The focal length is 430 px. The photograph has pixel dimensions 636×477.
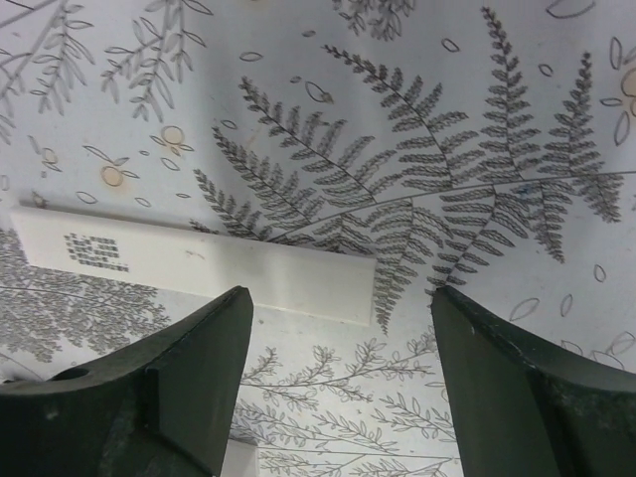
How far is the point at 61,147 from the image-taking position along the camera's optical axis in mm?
166

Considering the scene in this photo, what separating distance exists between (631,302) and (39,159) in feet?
0.717

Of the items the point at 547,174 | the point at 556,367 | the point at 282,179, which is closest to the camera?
the point at 556,367

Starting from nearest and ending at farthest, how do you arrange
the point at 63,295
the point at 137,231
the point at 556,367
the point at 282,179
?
the point at 556,367
the point at 282,179
the point at 137,231
the point at 63,295

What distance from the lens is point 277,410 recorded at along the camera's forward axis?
0.203 metres

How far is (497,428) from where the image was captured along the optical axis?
8.5 centimetres

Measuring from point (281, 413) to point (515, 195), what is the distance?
14.5cm

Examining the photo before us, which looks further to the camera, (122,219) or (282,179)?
(122,219)

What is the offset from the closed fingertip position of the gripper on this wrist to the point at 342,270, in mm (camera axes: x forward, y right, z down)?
(8, 1, -8)

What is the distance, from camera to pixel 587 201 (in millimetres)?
121

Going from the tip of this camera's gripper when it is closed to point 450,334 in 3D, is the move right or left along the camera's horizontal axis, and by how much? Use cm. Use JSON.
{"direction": "right", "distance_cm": 3.0}

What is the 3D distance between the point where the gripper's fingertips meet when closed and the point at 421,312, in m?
0.031

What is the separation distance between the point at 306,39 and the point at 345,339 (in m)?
0.109

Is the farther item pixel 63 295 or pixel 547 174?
pixel 63 295

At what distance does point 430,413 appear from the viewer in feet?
0.583

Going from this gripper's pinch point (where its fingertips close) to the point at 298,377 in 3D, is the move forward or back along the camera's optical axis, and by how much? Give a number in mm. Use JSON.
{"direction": "forward", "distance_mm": 40}

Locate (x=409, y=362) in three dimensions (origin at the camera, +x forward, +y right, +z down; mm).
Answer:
(168, 37, 49)

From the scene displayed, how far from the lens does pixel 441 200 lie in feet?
0.439

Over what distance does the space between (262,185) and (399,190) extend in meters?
0.047

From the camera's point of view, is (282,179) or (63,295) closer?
(282,179)

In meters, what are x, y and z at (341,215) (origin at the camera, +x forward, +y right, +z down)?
(0.146, 0.008, -0.008)

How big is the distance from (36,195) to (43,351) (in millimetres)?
97

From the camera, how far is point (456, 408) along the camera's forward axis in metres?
0.118

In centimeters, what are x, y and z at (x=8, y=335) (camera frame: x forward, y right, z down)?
(23.4, -16.3, 5.1)

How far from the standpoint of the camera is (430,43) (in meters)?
0.115

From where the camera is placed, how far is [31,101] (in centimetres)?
16.0

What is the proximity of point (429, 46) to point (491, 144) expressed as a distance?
0.107 feet
